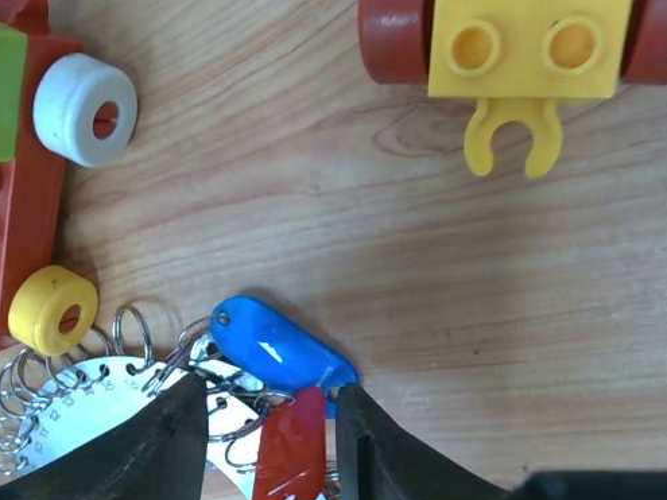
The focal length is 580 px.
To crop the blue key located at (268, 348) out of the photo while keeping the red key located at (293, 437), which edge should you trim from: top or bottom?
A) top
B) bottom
A) top
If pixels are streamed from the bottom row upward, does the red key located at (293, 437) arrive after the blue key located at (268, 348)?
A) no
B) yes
A) no
